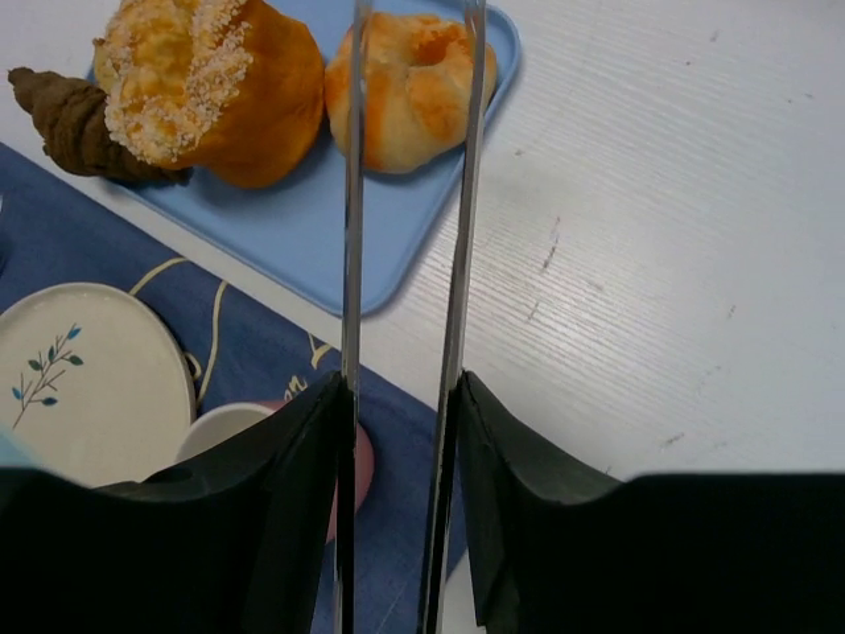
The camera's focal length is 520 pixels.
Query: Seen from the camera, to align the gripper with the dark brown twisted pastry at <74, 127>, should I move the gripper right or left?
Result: left
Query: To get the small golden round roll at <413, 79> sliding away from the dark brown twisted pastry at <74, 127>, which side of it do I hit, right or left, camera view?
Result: left
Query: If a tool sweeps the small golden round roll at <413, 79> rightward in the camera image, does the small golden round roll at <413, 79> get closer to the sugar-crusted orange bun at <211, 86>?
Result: no
